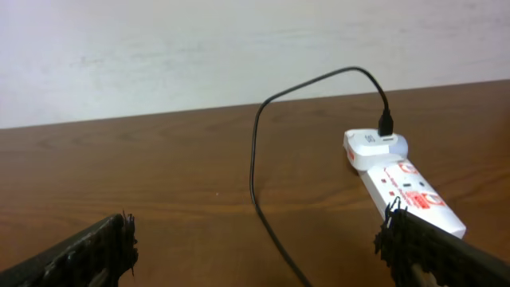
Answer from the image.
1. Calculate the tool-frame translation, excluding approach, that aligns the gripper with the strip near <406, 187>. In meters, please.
0.180 meters right, 0.102 meters down
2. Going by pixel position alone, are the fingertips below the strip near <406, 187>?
yes
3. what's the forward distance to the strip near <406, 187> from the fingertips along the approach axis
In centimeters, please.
about 18.2 centimeters
